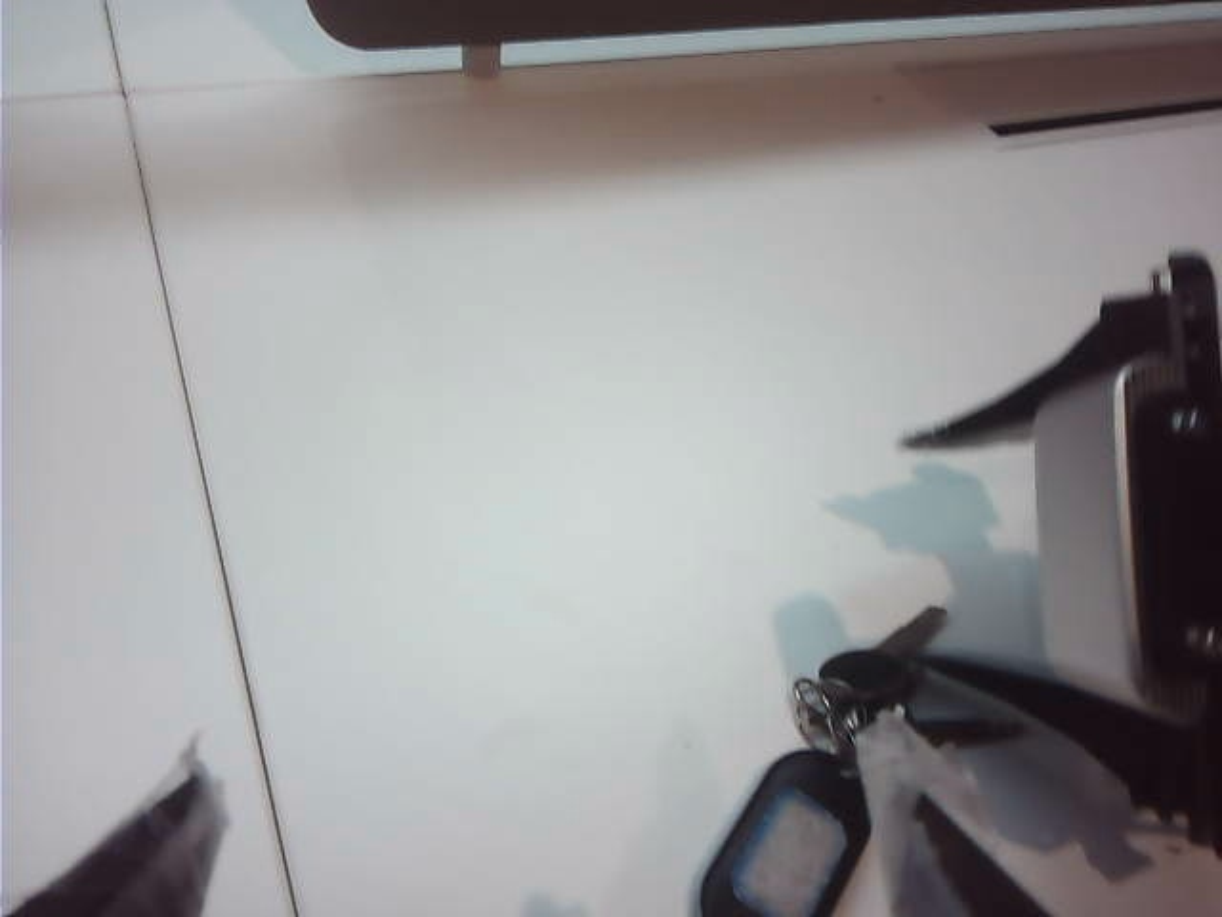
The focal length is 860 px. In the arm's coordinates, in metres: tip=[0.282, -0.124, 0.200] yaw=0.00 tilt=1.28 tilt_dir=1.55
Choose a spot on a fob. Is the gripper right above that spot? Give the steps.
Fob: pixel (787, 860)
Going straight down, the gripper lands: below the image
Gap right in the image ~ 0.070 m
Gap up in the image ~ 0.053 m
Image right, in the arm's axes = (cos(yaw), sin(yaw)) = (cos(0.00), sin(0.00)) = (1.000, 0.000)
Image up, in the arm's axes = (-sin(yaw), cos(yaw)) = (0.000, 1.000)
Move = gap right * image right + gap up * image up = 0.070 * (1.000, 0.000) + 0.053 * (0.000, 1.000) = (0.070, 0.053) m
New position = tip + move = (0.282, -0.124) + (0.070, 0.053) = (0.352, -0.071) m
Distance to move = sqrt(0.070**2 + 0.053**2) = 0.088 m
Lined up (within 0.02 m)? 0.088 >= 0.02, so no
